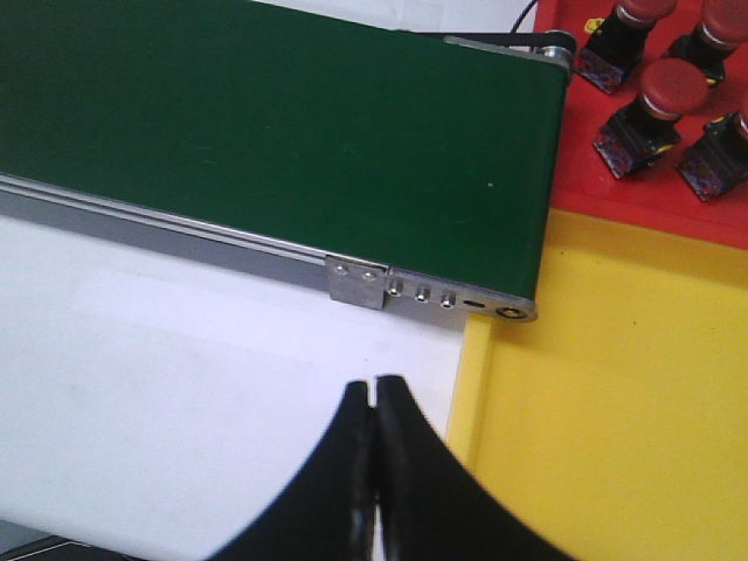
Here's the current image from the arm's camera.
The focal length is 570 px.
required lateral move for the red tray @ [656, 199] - right
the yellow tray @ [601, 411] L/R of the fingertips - right
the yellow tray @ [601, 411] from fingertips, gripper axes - right: 13.1 centimeters, down: 12.8 centimeters and forward: 19.1 centimeters
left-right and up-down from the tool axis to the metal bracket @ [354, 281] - left: 1.3 centimeters and down: 4.8 centimeters
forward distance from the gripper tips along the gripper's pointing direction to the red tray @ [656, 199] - 28.5 centimeters
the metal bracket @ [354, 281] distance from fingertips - 20.4 centimeters
